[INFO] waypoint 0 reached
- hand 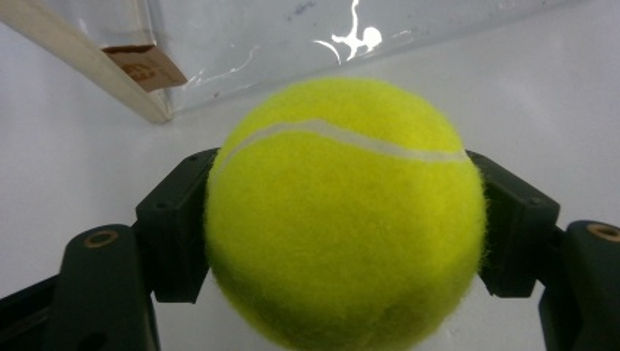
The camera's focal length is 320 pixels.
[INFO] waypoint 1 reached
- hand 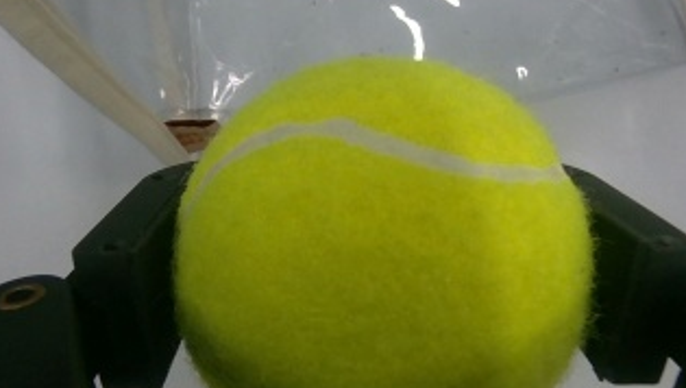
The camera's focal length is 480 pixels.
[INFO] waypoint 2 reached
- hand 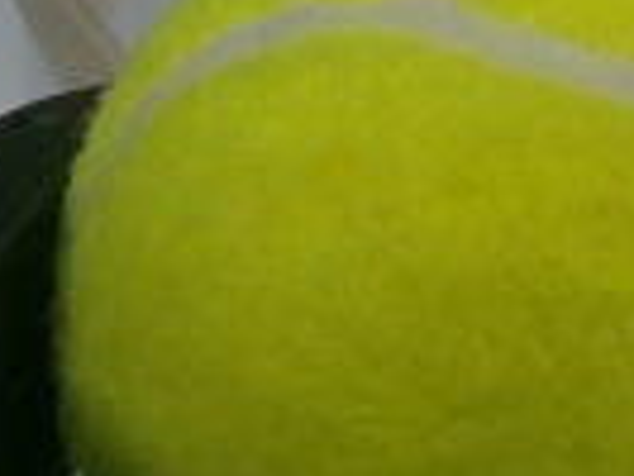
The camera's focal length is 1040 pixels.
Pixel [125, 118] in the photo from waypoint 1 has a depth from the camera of 0.140m.
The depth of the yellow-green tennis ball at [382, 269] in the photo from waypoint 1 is 0.058m.
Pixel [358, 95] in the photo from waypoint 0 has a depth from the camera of 0.067m.
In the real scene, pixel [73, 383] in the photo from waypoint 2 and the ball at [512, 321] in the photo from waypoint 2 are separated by 0.031m, point to point.
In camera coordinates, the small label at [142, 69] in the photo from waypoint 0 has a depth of 0.118m.
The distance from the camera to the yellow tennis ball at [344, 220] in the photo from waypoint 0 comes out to 0.058m.
